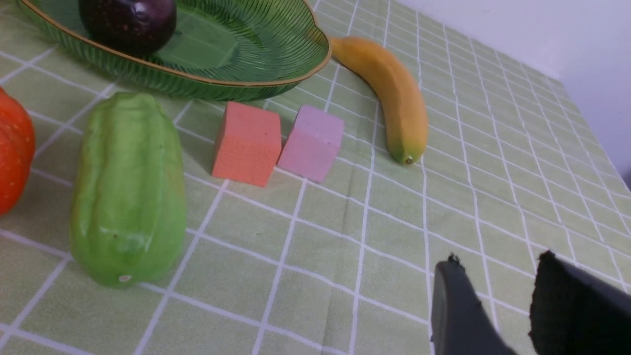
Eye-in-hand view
> Which is the far one, the orange cube seen at <248, 143> or the plate seen at <246, 47>?
The plate
> distance the orange cube seen at <248, 143> and the plate seen at <246, 47>
Roughly 18.1 centimeters
> I want to know how far the gourd seen at <128, 213> is from the camera.
Roughly 18.9 centimeters
> Grasp planning: width of the orange cube seen at <248, 143>?
Roughly 4.0 centimeters
